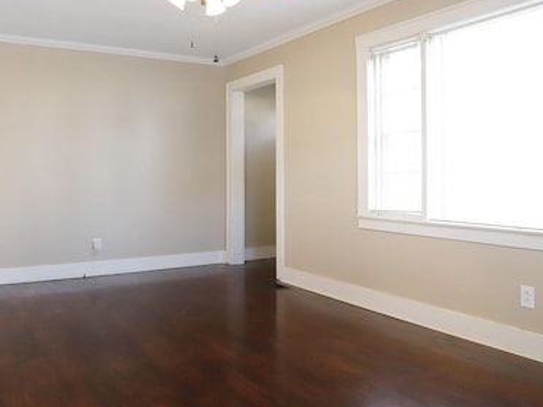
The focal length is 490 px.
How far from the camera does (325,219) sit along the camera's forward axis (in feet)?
15.2

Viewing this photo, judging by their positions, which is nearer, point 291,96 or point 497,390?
point 497,390

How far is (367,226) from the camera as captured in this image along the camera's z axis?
416cm

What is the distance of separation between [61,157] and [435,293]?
4.05 metres

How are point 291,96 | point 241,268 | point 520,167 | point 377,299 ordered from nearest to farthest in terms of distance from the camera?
point 520,167
point 377,299
point 291,96
point 241,268

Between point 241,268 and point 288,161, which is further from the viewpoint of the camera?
point 241,268

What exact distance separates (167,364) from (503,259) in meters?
2.22

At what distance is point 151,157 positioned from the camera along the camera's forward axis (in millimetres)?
5840

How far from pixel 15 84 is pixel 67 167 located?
99cm

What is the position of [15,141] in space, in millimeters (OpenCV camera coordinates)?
(-2672, -652, 5058)

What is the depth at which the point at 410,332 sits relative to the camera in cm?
354

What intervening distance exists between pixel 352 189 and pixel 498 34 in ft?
5.50

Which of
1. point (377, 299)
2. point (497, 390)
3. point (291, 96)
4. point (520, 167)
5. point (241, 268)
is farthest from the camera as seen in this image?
point (241, 268)

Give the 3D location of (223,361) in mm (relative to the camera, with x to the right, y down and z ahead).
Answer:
(-290, 957, 2991)

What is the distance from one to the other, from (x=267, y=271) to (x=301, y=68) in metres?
2.39

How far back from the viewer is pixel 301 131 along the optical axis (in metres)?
4.85

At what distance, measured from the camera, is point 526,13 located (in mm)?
3059

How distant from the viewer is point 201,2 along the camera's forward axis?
3158 mm

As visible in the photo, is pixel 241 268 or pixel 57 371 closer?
pixel 57 371

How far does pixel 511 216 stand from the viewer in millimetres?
3192

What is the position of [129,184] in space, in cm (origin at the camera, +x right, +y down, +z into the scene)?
(-166, -22, 570)

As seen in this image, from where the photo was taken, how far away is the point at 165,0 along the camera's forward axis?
12.9 feet

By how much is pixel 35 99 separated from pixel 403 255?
4066 millimetres
